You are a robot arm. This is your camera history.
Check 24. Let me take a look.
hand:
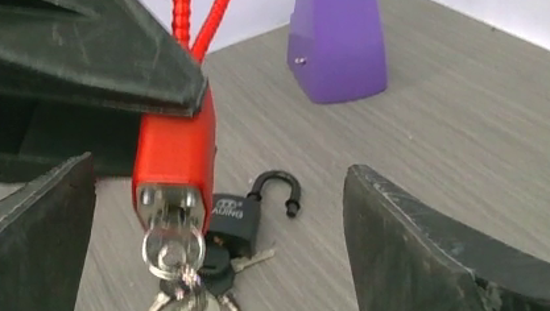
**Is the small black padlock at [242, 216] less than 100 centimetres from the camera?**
Yes.

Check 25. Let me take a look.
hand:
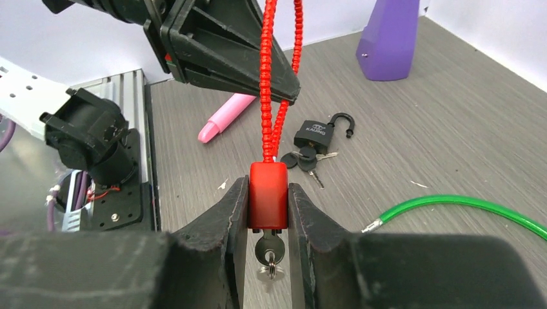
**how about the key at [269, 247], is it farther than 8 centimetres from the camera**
Yes.

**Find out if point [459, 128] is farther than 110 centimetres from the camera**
No.

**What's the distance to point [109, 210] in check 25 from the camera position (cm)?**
Looks like 40.8 centimetres.

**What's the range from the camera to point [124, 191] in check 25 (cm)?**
Approximately 42.9 centimetres.

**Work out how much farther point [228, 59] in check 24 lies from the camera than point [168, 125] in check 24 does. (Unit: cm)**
That's about 57.6 centimetres.

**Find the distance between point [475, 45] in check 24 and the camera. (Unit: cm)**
I'd estimate 69.1 centimetres.

